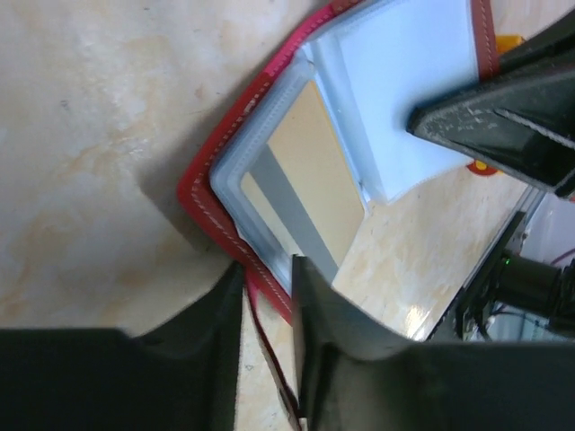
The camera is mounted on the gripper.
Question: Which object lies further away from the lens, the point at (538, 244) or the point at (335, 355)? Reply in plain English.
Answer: The point at (538, 244) is farther.

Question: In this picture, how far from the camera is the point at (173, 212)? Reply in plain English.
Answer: 13.2 cm or so.

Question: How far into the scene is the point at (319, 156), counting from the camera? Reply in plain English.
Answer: Roughly 16.3 cm.

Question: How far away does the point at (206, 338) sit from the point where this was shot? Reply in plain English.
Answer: That's 7.5 cm.

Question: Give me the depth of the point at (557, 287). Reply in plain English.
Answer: Roughly 42.5 cm from the viewpoint.

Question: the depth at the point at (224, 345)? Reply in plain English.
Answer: Roughly 8.8 cm from the viewpoint.

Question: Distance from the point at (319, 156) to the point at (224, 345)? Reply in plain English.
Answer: Somewhere around 9.6 cm.

